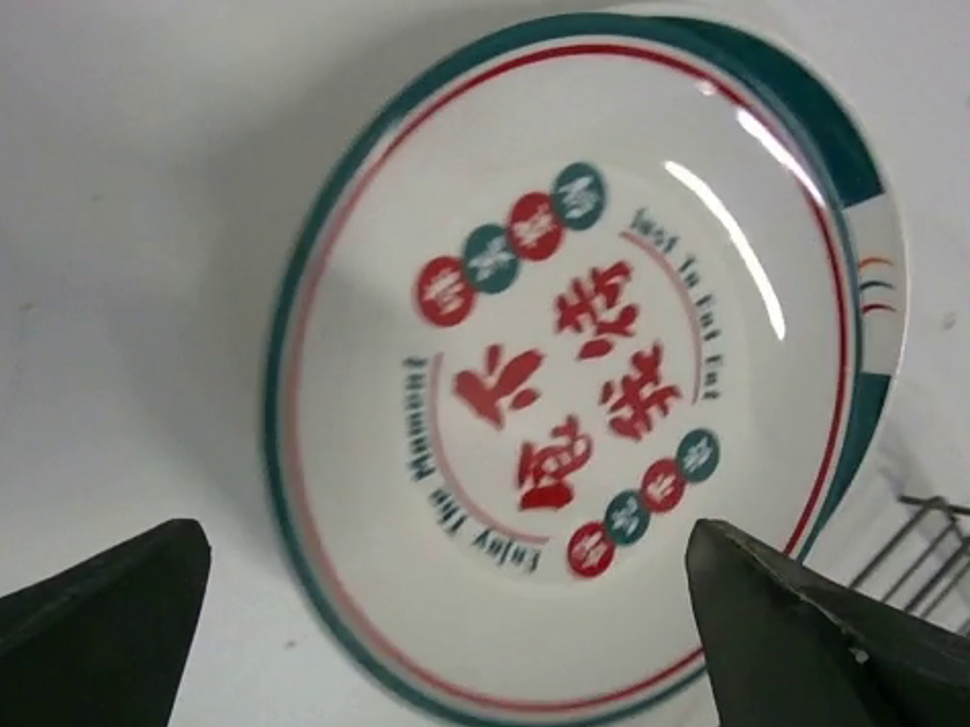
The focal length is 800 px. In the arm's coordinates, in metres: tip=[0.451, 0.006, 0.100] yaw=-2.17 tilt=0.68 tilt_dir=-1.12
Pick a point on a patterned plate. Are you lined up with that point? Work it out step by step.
Patterned plate: pixel (580, 368)
Spot straight below the gripper: (339, 423)
Offset right in the image ≈ 0.074 m
Offset up in the image ≈ 0.011 m
Image right, in the arm's axes = (cos(yaw), sin(yaw)) = (cos(-2.17), sin(-2.17)) = (-0.564, -0.826)
Image up, in the arm's axes = (-sin(yaw), cos(yaw)) = (0.826, -0.564)
Move = offset right · image right + offset up · image up = 0.074 · (-0.564, -0.826) + 0.011 · (0.826, -0.564) = (-0.033, -0.067) m
New position = tip + move = (0.451, 0.006) + (-0.033, -0.067) = (0.418, -0.061) m
Distance to move = √((-0.033)² + (-0.067)²) = 0.075 m
Lined up (within 0.02 m)? 0.075 ≥ 0.02, so no
